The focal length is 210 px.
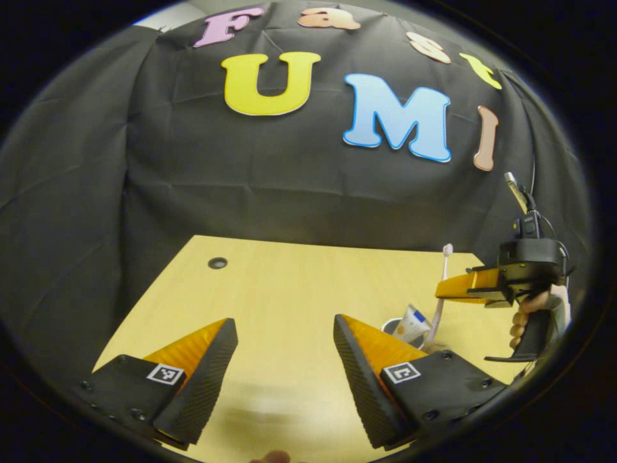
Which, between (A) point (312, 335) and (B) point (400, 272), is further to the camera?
(B) point (400, 272)

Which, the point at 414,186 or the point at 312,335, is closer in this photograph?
the point at 312,335

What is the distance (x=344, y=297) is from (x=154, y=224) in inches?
32.67

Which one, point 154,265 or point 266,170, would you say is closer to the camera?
point 266,170

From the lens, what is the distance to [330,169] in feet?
2.184

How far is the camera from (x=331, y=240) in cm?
77.4

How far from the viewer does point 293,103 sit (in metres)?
0.564

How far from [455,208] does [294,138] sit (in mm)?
739

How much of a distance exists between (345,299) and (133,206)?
96.0 cm

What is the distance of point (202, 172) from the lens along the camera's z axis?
64.4 cm

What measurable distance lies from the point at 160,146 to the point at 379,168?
2.759 ft

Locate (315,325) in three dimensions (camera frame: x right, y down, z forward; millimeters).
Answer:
(19, 227, 395)

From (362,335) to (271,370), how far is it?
279 millimetres

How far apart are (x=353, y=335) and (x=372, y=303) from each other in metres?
0.412

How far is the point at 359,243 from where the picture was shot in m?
0.783

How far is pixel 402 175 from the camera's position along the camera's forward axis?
26.49 inches

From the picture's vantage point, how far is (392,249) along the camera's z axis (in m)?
0.799

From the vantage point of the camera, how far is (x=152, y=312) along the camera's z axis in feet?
1.094

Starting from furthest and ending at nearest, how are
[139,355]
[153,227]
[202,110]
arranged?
[153,227], [202,110], [139,355]

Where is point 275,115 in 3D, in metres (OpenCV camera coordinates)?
(-0.100, -0.446, 0.580)

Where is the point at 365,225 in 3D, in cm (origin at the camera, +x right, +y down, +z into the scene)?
(21.6, -2.6, 75.2)

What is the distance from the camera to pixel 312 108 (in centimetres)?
57.4

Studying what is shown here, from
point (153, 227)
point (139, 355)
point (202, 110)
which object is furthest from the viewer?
point (153, 227)
